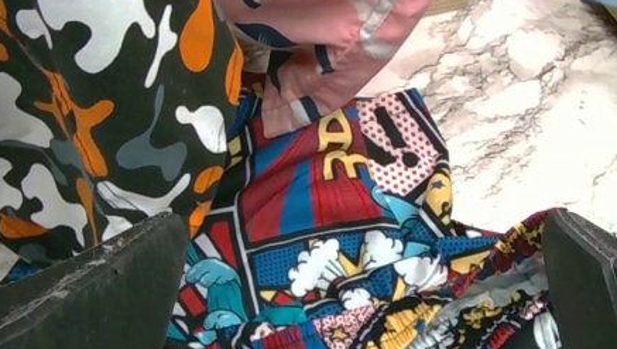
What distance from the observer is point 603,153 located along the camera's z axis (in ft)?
1.576

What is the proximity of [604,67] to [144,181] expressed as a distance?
461mm

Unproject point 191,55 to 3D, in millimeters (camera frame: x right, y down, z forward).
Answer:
(-44, -46, 244)

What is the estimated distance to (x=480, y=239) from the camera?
0.385m

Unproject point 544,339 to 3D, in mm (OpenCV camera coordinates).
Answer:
(143, 100, 357)

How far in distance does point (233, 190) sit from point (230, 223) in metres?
0.021

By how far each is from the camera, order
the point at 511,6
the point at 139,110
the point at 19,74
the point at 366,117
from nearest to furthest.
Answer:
the point at 139,110 → the point at 19,74 → the point at 366,117 → the point at 511,6

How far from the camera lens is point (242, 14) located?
1.185 ft

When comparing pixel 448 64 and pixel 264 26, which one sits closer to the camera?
pixel 264 26

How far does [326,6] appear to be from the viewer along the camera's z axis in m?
0.321

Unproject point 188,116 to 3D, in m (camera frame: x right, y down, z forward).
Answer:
(-0.046, -0.023, 0.250)

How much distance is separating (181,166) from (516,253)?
0.626 feet

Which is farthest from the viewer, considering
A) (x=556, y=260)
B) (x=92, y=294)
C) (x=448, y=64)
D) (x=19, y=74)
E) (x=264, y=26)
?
(x=448, y=64)

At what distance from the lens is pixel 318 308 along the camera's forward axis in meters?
0.355

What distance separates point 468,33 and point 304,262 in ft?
0.890

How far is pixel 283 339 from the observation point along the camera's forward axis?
1.108 feet

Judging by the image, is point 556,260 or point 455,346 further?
point 455,346

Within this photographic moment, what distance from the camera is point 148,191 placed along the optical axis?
24.9cm

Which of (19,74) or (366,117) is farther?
(366,117)

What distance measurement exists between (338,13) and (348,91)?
0.055 metres

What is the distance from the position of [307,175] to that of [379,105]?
0.292ft

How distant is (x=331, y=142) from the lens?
0.418 meters

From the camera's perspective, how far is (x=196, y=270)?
1.236 feet
